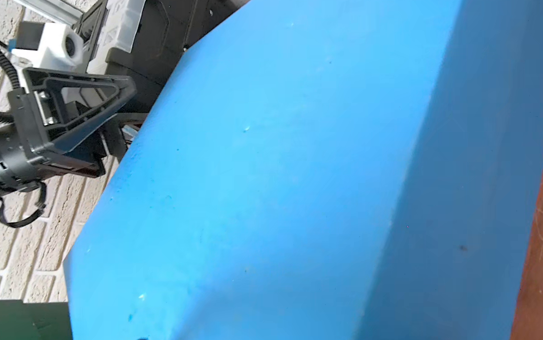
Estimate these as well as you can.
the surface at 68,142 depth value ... 11.7 inches.
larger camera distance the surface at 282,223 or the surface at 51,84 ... The surface at 51,84.
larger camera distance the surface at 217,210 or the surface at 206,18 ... The surface at 206,18.
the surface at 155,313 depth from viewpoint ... 4.6 inches.
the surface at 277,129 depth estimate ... 4.6 inches.
